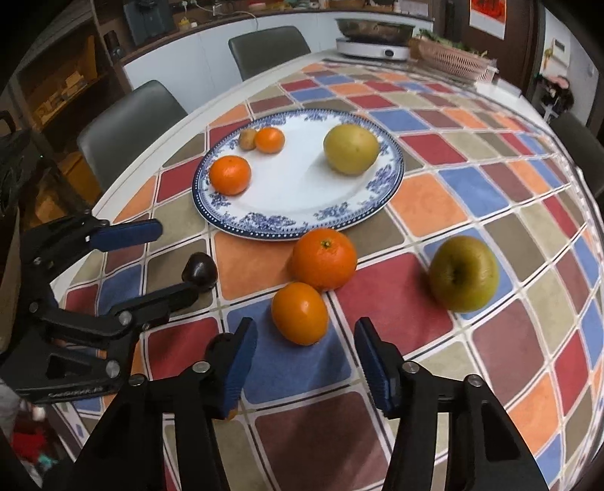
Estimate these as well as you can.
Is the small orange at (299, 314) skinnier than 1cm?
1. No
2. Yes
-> 1
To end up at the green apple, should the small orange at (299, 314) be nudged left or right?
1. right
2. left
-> 1
